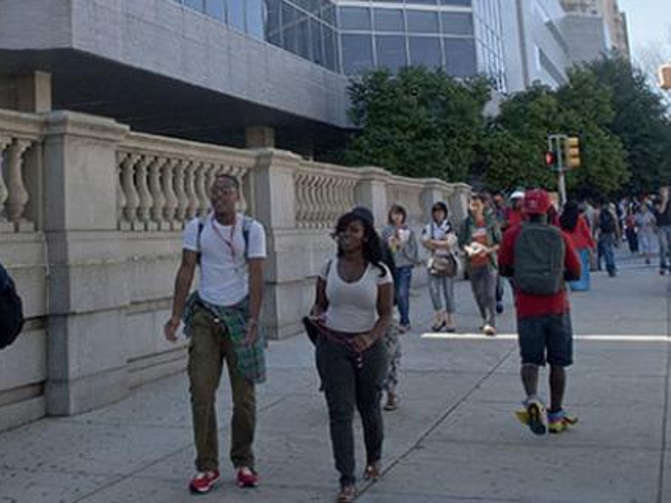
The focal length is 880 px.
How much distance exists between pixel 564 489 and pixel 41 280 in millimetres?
3793

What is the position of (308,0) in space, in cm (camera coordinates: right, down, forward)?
(-102, -920, 3237)

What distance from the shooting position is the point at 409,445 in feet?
18.8

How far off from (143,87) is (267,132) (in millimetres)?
8554

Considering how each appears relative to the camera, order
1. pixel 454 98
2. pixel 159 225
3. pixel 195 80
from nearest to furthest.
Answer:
1. pixel 159 225
2. pixel 195 80
3. pixel 454 98

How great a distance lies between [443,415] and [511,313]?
22.4ft

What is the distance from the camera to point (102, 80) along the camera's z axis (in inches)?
949

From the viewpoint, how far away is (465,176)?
32892 millimetres

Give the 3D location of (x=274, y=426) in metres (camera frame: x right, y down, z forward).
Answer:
(-0.44, 1.25, 6.24)

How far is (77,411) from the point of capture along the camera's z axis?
645 cm

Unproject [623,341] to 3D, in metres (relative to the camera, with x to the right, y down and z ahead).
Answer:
(3.11, 0.99, 10.20)

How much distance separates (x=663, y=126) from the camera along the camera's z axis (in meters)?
50.4

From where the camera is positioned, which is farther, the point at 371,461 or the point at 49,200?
the point at 49,200

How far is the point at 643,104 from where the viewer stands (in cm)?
4966

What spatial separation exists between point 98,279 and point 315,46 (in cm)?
2764

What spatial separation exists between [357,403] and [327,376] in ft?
1.05

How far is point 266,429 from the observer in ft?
20.1

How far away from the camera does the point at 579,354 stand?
9425 millimetres

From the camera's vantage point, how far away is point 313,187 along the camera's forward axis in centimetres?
1199

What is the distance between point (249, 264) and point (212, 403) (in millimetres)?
804

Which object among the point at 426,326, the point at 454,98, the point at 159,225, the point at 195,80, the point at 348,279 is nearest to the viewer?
the point at 348,279

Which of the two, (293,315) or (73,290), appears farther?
(293,315)

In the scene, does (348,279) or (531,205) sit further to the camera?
(531,205)
